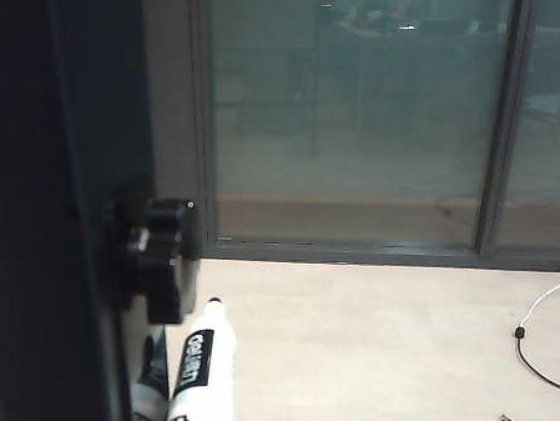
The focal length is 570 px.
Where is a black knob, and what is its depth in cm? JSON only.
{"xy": [165, 249], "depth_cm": 9.7}
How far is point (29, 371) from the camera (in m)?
0.098
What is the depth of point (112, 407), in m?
0.101
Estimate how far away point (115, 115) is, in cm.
9.4
